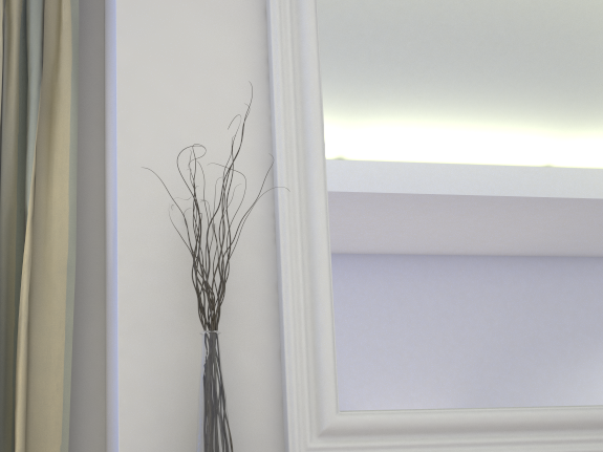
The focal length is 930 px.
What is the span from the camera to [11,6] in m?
1.79

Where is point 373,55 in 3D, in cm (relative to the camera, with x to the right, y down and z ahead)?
(12, -29, 159)

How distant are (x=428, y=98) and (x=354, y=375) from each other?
49 cm

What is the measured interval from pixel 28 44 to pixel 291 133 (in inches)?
23.9

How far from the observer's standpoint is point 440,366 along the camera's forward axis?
1.47m

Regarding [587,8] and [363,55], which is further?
[587,8]

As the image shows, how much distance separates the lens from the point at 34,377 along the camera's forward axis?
1620 mm

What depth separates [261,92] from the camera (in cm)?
153

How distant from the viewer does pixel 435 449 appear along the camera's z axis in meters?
1.42

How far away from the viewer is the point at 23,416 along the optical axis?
157cm

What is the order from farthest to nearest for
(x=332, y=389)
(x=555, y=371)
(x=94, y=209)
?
(x=94, y=209) > (x=555, y=371) > (x=332, y=389)

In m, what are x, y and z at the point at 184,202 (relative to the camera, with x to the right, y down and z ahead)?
(-0.18, -0.04, 1.44)

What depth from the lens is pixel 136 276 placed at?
4.58 feet

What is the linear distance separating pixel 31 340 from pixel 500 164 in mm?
875

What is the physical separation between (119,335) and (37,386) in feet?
1.13

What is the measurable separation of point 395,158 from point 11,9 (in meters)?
0.82

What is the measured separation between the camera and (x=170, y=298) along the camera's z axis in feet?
4.59

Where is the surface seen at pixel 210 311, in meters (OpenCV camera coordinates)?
(-0.13, 0.13, 1.34)

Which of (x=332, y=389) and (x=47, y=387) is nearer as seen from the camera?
(x=332, y=389)

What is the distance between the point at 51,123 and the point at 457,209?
2.56 ft

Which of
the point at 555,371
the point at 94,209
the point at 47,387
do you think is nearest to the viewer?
the point at 555,371

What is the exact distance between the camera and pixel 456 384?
1.47 meters

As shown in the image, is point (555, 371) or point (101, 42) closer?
point (555, 371)
